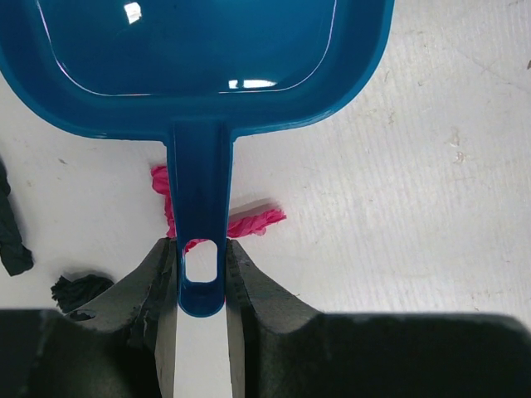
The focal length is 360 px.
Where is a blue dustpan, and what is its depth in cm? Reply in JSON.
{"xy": [191, 74], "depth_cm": 12.3}
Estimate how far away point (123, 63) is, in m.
0.120
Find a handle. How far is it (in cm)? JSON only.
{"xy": [198, 144], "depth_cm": 10.9}
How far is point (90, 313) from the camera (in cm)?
7.2
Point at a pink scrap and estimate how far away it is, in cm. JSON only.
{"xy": [252, 224], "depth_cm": 24.7}
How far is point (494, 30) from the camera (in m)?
0.204
